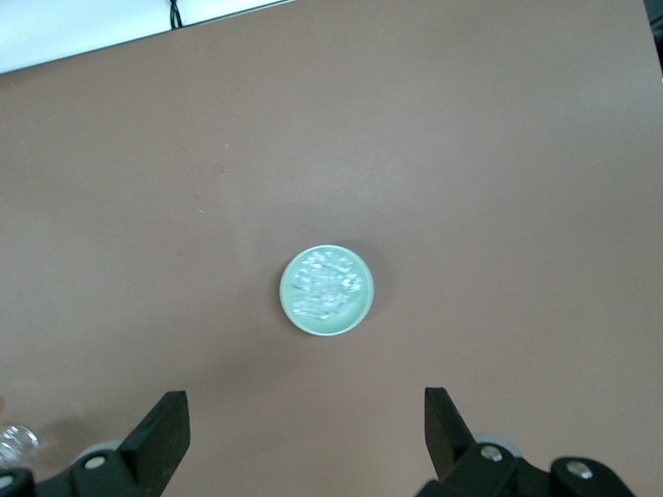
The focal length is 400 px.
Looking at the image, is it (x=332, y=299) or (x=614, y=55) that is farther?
(x=614, y=55)

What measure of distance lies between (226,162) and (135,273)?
0.223m

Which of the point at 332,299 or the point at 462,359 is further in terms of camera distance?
the point at 462,359

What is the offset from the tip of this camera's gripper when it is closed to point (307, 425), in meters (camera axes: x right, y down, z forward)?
(-0.033, 0.225, 0.485)

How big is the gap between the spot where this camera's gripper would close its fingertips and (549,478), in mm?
92

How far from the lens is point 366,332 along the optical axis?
0.650m

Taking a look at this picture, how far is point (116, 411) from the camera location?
2.043ft

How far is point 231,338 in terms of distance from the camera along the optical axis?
63.2cm

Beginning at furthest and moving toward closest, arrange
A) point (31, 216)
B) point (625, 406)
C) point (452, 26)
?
1. point (625, 406)
2. point (452, 26)
3. point (31, 216)

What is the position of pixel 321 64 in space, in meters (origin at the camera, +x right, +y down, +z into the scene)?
(-0.019, -0.290, 0.624)

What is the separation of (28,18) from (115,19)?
11.0cm

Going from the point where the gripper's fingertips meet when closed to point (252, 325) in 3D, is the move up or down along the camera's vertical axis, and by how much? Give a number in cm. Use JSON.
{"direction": "down", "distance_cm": 6.0}

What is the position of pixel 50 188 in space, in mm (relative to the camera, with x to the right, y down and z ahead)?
(-428, -92, 599)

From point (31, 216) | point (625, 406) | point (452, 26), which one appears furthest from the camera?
point (625, 406)

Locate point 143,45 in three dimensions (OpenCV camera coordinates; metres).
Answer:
(-0.287, -0.310, 0.600)

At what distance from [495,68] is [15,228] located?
2.590ft

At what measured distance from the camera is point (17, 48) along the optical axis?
1.881 feet

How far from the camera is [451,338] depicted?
662mm

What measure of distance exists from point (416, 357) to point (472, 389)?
11.3 cm

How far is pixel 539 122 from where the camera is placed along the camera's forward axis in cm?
65.8

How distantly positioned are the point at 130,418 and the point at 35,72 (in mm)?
543

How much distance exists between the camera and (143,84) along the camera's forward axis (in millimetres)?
603

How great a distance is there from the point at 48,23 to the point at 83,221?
0.925ft

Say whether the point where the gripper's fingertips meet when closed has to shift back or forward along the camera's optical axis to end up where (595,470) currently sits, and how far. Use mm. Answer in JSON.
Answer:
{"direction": "back", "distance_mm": 71}

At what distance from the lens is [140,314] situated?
0.619 m

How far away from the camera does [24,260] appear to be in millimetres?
601
